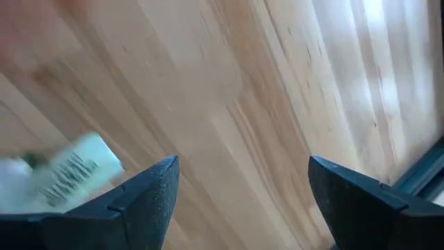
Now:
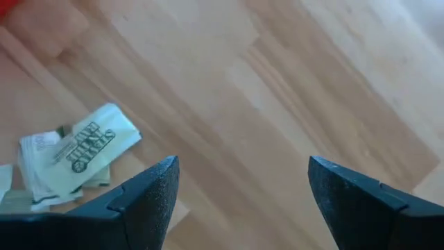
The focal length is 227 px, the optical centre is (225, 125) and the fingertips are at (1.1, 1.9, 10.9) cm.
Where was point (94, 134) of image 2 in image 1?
[74, 165]
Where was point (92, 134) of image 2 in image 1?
[72, 166]
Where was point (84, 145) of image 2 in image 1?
[64, 177]
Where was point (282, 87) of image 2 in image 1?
[251, 137]
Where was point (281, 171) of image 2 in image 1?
[236, 199]
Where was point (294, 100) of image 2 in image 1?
[257, 149]
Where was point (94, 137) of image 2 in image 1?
[75, 168]
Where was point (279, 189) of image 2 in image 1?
[232, 212]
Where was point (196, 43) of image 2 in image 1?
[191, 87]
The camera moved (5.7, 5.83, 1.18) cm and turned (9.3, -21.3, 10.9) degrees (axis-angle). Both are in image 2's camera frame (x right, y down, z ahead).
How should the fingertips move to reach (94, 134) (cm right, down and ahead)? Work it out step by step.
Same point in image 1: (74, 165)
Lens distortion: small
Corrected for the turn = (74, 165) rotated by (-9.3, 21.3, -10.9) degrees = (183, 214)
Disparity in x = 183 - 94 = 89 px
Pixels from centre = 183 - 225 = -42 px
Depth = (focal length * move right - pixels from centre * move ahead) / disparity = (227 * 5.7 - (-42) * 1.18) / 89 = (1293.9 - (-49.56)) / 89 = 1343.46 / 89 = 15.1 cm
Right of the camera = (x - centre x) * depth / focal length = (94 - 225) * 15.1 / 227 = -8.7 cm
Down from the camera = (y - centre y) * depth / focal length = (134 - 125) * 15.1 / 227 = 0.6 cm
From the fingertips = (right, down, depth) - fingertips = (-8.7, 0.6, 15.1) - (1.1, 1.9, 10.9) = (-9.8, -1.3, 4.2) cm
Is that point where the fingertips would close? no
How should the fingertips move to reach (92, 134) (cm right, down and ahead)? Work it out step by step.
Same point in image 1: (72, 166)
Lens distortion: small
Corrected for the turn = (72, 166) rotated by (-9.3, 21.3, -10.9) degrees = (182, 215)
Disparity in x = 182 - 92 = 90 px
Pixels from centre = 182 - 225 = -43 px
Depth = (focal length * move right - pixels from centre * move ahead) / disparity = (227 * 5.7 - (-43) * 1.18) / 90 = (1293.9 - (-50.74)) / 90 = 1344.64 / 90 = 14.9 cm
Right of the camera = (x - centre x) * depth / focal length = (92 - 225) * 14.9 / 227 = -8.7 cm
Down from the camera = (y - centre y) * depth / focal length = (134 - 125) * 14.9 / 227 = 0.6 cm
From the fingertips = (right, down, depth) - fingertips = (-8.7, 0.6, 14.9) - (1.1, 1.9, 10.9) = (-9.8, -1.3, 4.0) cm
Is that point where the fingertips would close? no
